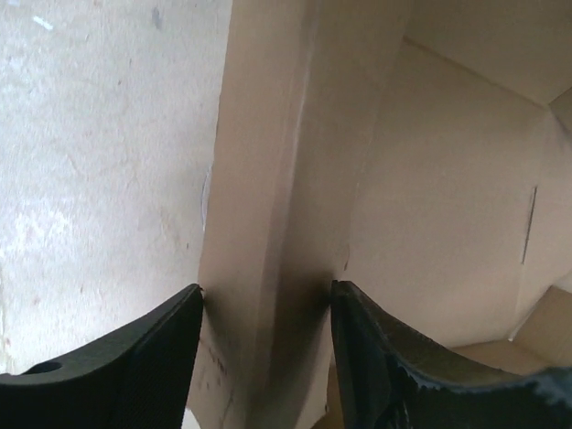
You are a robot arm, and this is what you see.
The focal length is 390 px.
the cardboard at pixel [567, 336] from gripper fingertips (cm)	27
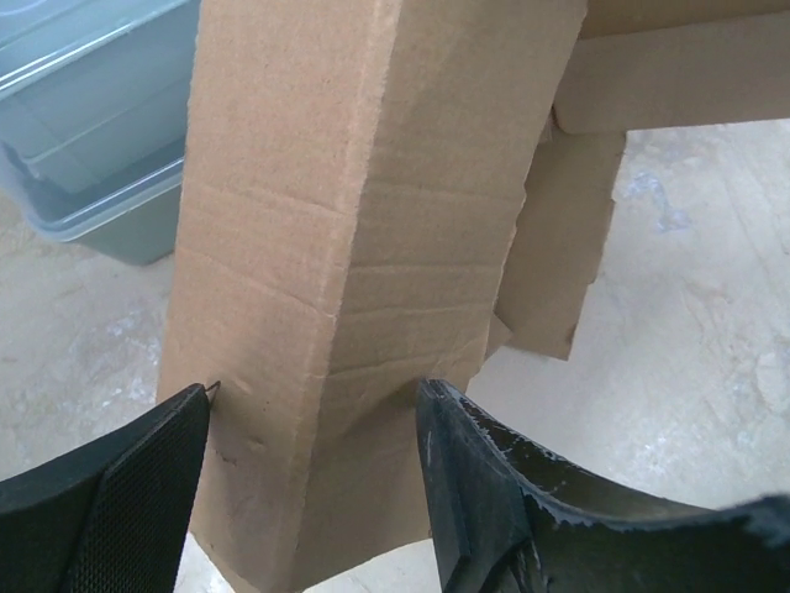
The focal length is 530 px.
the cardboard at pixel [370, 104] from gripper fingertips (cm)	8
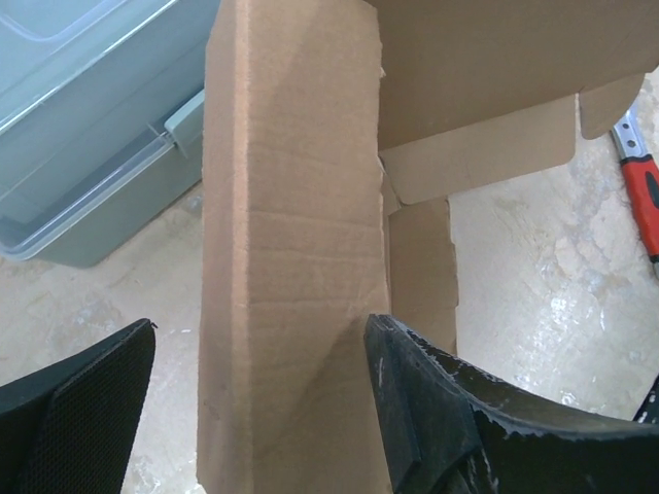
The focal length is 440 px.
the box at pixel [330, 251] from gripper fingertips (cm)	3
